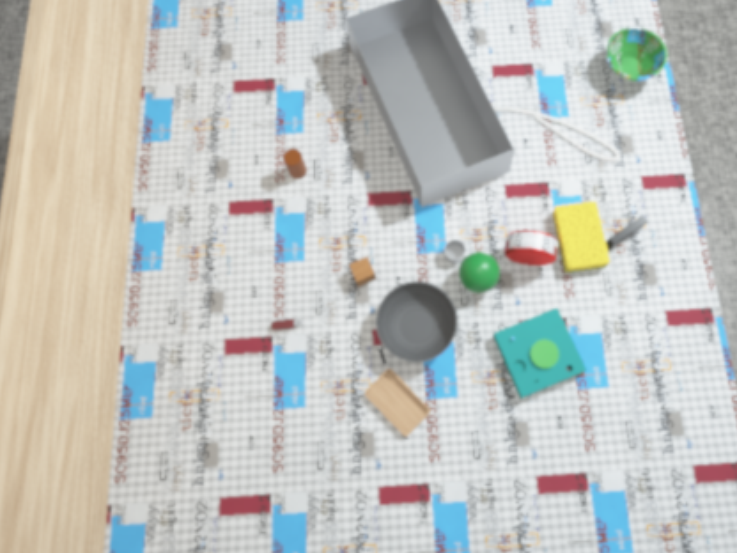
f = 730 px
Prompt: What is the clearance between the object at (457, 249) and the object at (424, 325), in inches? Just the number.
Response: 2.2

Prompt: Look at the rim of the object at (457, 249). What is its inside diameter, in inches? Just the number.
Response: 1.2

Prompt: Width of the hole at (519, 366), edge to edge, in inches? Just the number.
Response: 0.8

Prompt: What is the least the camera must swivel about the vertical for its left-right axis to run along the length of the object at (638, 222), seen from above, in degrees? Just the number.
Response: 33

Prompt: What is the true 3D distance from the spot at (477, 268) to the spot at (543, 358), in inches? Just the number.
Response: 6.8

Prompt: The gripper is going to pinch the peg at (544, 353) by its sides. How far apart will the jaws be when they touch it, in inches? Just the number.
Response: 1.7

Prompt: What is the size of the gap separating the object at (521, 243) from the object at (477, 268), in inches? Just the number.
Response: 0.7

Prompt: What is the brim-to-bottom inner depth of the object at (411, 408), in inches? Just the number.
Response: 0.3

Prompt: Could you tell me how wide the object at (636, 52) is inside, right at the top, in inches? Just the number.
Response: 4.0

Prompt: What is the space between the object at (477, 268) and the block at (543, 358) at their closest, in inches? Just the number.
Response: 2.5

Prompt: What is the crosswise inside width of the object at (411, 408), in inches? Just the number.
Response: 2.0

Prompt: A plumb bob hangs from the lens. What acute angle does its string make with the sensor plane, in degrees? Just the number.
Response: 74

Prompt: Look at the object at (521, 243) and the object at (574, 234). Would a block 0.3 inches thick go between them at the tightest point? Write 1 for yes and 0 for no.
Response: 1

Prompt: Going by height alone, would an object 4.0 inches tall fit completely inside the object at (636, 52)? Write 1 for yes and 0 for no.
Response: 0

